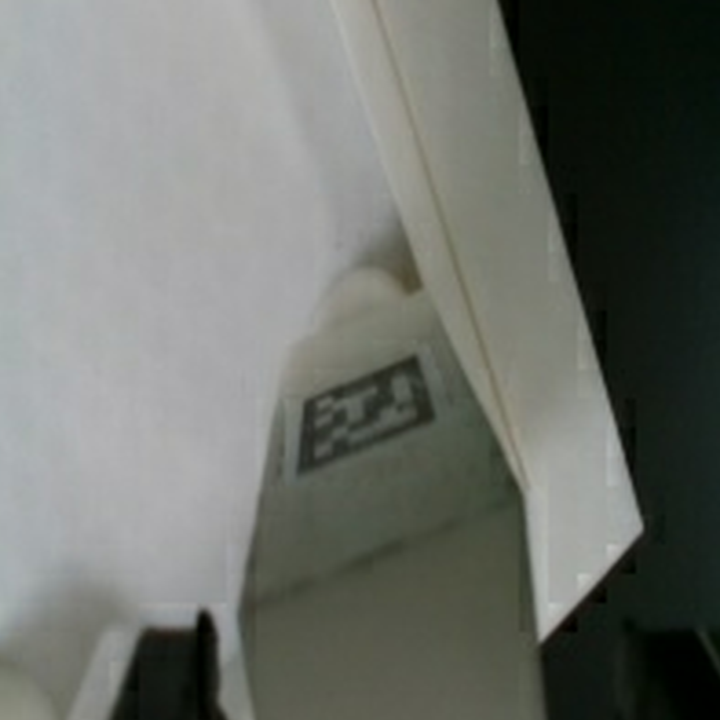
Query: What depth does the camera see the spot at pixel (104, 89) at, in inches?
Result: 5.3 in or so.
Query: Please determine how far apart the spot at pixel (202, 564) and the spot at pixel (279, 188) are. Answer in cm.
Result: Close to 5.9 cm.
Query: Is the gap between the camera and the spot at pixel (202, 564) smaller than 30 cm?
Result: yes
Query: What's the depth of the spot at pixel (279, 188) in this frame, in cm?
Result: Its depth is about 14.0 cm.
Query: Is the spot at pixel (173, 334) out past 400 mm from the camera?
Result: no
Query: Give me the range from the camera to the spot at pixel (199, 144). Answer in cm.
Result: I'd estimate 13.8 cm.
